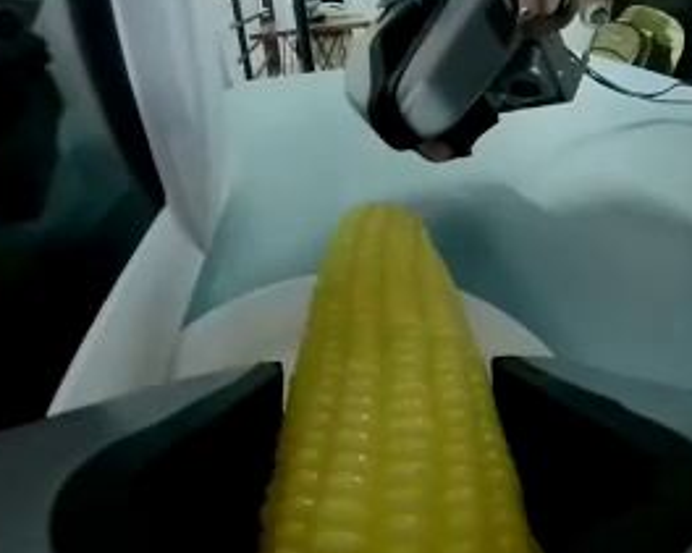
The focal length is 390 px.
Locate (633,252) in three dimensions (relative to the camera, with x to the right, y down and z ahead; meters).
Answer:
(0.140, -0.005, 0.168)

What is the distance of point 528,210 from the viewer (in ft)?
0.688

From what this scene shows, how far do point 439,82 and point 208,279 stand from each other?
150 millimetres

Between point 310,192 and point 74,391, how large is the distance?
0.618 feet

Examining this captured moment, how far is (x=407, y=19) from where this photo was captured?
15.9cm

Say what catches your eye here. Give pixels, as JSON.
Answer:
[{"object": "yellow corn cob", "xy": [394, 475]}, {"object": "white plate", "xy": [203, 347]}]

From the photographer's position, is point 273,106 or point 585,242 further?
point 273,106

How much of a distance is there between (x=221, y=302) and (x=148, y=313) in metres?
0.047

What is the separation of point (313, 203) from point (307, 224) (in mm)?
24

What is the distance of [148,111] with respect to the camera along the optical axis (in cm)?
14.0

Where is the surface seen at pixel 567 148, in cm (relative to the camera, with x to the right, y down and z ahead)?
(17.0, -9.2, 26.4)

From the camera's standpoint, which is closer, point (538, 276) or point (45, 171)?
point (45, 171)

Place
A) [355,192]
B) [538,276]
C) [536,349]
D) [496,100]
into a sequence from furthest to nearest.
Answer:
1. [355,192]
2. [496,100]
3. [538,276]
4. [536,349]

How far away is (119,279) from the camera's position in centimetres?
12.9

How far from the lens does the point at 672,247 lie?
16.4 cm

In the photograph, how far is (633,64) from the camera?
75.2 centimetres

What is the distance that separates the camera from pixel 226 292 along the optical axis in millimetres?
194

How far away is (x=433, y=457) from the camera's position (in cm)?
8.2
